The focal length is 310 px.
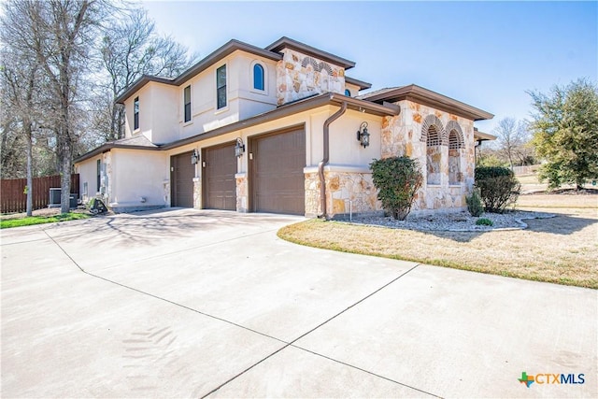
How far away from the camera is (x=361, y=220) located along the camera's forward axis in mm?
8430

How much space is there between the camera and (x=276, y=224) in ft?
25.9

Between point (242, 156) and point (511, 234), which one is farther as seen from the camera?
point (242, 156)

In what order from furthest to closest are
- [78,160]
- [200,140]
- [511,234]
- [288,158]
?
[78,160]
[200,140]
[288,158]
[511,234]

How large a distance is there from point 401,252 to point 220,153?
30.5 ft

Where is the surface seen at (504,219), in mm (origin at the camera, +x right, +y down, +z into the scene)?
(5889, 563, 9023)

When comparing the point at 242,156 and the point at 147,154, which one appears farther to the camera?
the point at 147,154

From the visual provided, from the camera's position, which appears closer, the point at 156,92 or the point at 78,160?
the point at 156,92

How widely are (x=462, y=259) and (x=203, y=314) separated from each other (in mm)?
3632

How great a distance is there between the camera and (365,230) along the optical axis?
671 cm

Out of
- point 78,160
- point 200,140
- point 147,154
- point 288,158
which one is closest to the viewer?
point 288,158

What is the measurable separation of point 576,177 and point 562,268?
18648 mm

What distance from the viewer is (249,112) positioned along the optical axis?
38.6 ft

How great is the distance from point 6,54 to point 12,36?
32.0 inches

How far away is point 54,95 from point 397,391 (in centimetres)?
1633

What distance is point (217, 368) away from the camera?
2.12m

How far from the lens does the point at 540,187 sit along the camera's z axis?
2272cm

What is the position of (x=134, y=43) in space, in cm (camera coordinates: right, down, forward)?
(-1305, -1235, 2488)

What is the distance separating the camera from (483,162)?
24469 millimetres

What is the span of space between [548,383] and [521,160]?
167 feet

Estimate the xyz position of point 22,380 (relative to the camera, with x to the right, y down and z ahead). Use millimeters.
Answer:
(-1792, 1176, 2039)

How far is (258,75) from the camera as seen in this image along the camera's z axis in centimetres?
1204

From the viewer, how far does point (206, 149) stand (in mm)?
13148
